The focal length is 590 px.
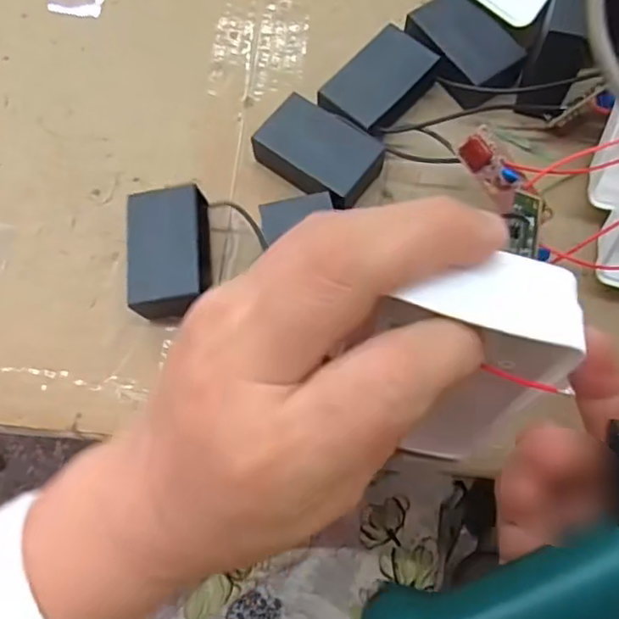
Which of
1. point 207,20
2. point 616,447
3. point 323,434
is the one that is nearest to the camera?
point 323,434

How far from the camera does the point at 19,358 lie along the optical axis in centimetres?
23.2

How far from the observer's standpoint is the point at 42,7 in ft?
0.95

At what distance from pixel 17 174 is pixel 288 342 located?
0.626 ft

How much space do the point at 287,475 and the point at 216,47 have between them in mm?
218

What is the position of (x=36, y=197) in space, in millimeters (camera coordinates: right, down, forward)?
(-118, -48, 257)

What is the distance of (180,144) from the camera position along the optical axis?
26.4cm

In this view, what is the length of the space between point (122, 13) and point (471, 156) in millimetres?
183

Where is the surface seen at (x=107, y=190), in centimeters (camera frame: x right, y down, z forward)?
(-8.7, -5.1, 25.7)

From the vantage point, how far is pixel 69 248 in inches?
9.81

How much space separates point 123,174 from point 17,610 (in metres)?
0.17

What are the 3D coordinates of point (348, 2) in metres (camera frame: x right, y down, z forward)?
(0.019, -0.146, 0.282)

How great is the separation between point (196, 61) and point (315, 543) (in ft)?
0.95

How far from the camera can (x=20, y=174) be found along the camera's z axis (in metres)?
0.26

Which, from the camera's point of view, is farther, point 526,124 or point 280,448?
point 526,124

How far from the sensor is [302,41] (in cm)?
27.7

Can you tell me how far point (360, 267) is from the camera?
12.9cm

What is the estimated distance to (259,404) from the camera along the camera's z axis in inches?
5.30

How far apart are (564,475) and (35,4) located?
30.8 centimetres

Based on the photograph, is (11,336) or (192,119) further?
(192,119)

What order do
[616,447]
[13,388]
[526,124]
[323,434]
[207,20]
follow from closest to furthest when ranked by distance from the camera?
[323,434]
[616,447]
[13,388]
[526,124]
[207,20]

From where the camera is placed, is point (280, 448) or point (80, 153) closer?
point (280, 448)

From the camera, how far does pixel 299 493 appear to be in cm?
13.4
